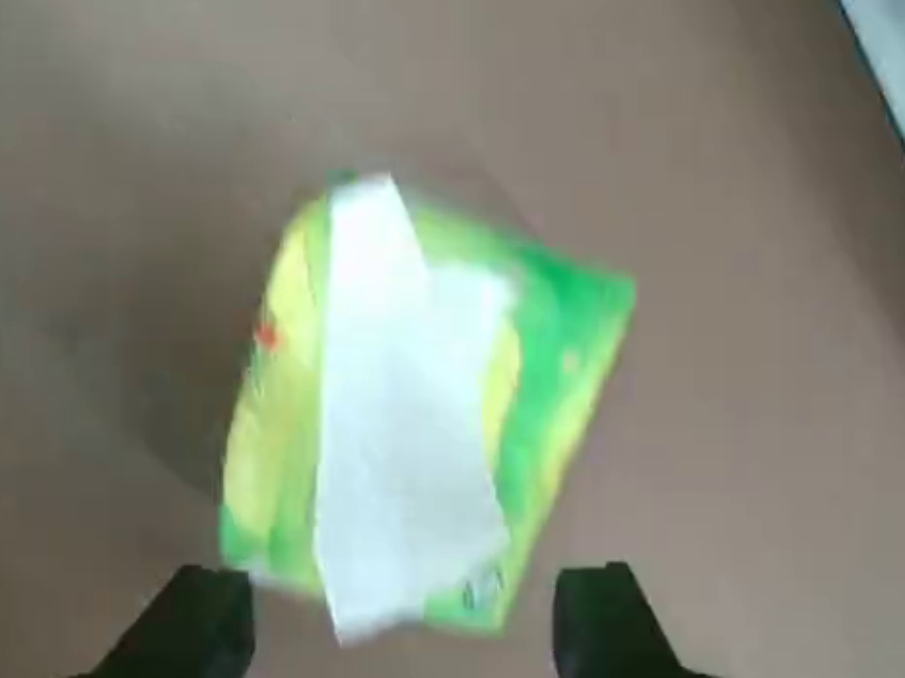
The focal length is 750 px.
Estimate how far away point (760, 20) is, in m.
0.29
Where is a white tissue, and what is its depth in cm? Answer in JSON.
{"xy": [408, 523], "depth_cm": 22.9}
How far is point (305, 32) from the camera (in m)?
0.25
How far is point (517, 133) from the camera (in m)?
0.28
